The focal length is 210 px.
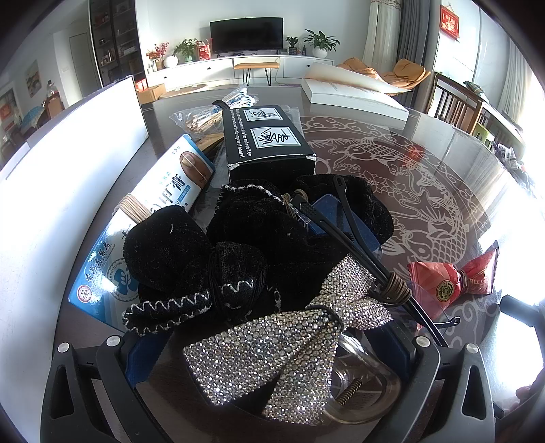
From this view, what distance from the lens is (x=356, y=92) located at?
1.029ft

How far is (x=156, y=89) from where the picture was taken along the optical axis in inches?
74.38

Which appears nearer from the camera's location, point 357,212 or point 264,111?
point 357,212

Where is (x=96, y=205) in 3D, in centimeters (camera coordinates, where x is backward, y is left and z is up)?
(-15.8, 17.2, 3.1)

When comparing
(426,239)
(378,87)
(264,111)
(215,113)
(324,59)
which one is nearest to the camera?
(426,239)

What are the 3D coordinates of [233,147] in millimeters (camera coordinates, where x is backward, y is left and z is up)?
(-134, 23, 61)

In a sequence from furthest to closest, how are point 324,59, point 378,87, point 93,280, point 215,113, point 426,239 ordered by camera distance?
point 324,59 → point 378,87 → point 215,113 → point 426,239 → point 93,280

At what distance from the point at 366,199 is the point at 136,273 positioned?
126mm

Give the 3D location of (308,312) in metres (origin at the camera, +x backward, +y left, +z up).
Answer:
(-0.067, -0.014, -0.026)

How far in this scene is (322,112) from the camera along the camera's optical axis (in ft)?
0.94

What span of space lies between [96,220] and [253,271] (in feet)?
0.58

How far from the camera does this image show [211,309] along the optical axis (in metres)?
0.09

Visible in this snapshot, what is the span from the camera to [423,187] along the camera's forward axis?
18.4 cm

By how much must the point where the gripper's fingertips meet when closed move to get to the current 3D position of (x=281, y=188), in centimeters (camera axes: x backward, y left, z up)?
(-0.8, -1.0, 6.7)

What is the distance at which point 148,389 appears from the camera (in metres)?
0.08

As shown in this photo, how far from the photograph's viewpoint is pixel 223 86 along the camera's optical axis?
2059 millimetres

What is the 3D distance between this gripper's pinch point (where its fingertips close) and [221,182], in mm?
92

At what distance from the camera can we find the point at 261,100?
12.65 inches

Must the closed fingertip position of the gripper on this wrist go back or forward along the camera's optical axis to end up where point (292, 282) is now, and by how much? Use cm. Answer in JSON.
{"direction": "back", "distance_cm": 4.3}

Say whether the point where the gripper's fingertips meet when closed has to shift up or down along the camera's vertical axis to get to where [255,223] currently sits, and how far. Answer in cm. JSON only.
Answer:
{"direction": "up", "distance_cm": 4.1}

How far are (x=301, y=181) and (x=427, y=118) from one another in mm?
541

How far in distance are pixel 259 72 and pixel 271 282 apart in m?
2.73

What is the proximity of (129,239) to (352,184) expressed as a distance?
0.403ft

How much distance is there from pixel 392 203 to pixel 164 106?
1.474 ft

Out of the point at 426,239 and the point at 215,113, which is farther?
the point at 215,113

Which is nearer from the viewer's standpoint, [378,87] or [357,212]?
[357,212]

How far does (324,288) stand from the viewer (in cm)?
7.7
